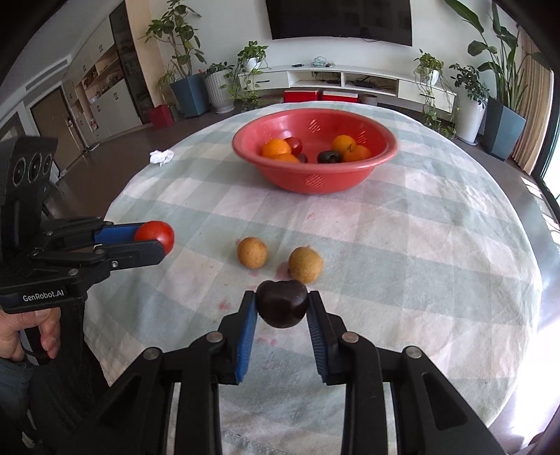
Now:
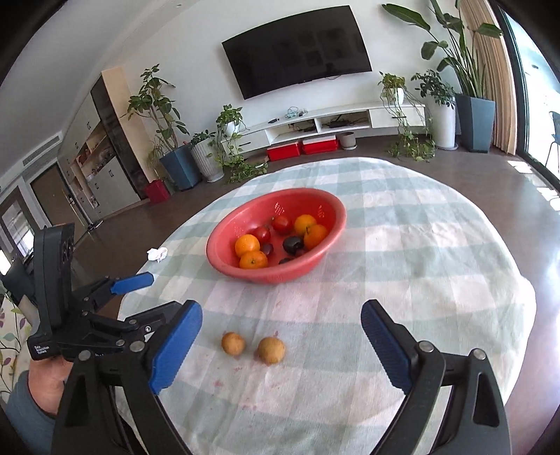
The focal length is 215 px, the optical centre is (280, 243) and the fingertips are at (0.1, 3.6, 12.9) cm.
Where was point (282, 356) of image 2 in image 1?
[319, 274]
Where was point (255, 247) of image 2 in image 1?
[288, 152]
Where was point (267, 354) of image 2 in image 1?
[305, 265]
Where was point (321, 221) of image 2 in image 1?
[363, 144]
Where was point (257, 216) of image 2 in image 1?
[289, 127]
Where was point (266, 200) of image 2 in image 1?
[302, 113]
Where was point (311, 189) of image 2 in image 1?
[354, 114]
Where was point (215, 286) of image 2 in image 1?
[229, 190]
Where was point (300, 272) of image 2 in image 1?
[341, 180]
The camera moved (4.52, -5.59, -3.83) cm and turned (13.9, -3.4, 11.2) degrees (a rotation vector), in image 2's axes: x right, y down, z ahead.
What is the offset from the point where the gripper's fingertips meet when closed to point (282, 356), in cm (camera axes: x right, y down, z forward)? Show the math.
In image 1: (319, 274)
Lens distortion: significant, but it mostly cancels in the depth
With the camera's turn undone = (319, 274) rotated by (-13.9, 3.4, -11.2) degrees = (346, 320)
Disparity in x = 346 - 282 = 64 px
Pixels from centre = 346 - 280 = 66 px
Depth = (focal length · move right - pixels from centre · move ahead) / disparity = (215 · 4.52 - 66 · (-3.83)) / 64 = (971.8 - (-252.78)) / 64 = 1224.58 / 64 = 19.1 cm
Right of the camera ≈ 0.2 cm
Down from the camera ≈ 11.2 cm
From the fingertips = (right, down, depth) - fingertips = (0.2, 11.2, 19.1) - (0.1, 3.6, 12.9) = (0.1, 7.6, 6.2) cm
Is that point where the fingertips would close? no
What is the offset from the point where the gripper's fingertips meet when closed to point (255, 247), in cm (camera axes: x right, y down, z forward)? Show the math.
In image 1: (288, 152)
Lens distortion: too large to triangulate
Depth by eye ≈ 31.2 cm
Right of the camera = (x - centre x) · depth / focal length = (255 - 280) · 31.2 / 215 = -3.6 cm
Down from the camera = (y - centre y) · depth / focal length = (247 - 243) · 31.2 / 215 = 0.6 cm
From the fingertips = (right, down, depth) - fingertips = (-3.6, 0.6, 31.2) - (0.1, 3.6, 12.9) = (-3.7, -3.0, 18.3) cm
Is that point where the fingertips would close? no
